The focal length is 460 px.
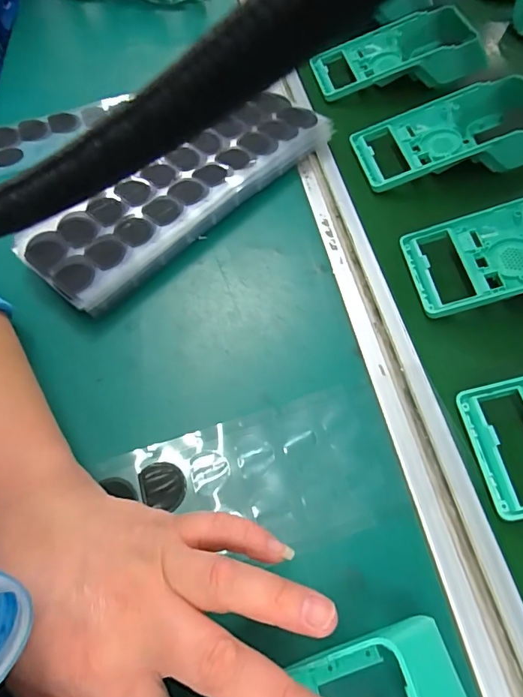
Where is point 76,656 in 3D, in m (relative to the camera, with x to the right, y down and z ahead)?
(-0.068, 0.113, 0.182)

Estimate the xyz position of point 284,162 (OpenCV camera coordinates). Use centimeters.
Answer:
(2.1, -17.1, 41.1)

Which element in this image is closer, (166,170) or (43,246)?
(43,246)

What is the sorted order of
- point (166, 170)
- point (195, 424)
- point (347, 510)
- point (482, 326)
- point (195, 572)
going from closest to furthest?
point (195, 572) → point (347, 510) → point (195, 424) → point (482, 326) → point (166, 170)

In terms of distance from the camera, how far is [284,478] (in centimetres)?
28.0

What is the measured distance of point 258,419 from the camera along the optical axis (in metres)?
0.30

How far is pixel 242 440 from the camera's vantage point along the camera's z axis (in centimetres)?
29.2

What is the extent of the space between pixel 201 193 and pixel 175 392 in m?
0.17

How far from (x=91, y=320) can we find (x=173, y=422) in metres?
0.11

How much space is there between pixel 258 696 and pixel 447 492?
153mm

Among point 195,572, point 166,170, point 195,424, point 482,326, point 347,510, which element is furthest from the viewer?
point 166,170

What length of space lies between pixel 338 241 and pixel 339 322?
85 millimetres

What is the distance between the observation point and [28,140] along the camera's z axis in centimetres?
46.7

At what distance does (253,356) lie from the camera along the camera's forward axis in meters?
0.33

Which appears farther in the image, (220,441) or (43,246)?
(43,246)

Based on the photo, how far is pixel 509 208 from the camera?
353mm

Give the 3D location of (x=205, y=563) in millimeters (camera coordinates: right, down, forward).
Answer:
(-22, 86, 194)

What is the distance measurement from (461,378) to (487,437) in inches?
2.02

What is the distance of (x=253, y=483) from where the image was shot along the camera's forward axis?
27.9 centimetres

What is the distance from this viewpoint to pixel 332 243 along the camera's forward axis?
0.38m

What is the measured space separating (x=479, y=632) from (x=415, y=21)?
58.1 cm

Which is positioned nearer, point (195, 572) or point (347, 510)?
point (195, 572)

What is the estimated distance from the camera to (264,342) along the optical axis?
331mm
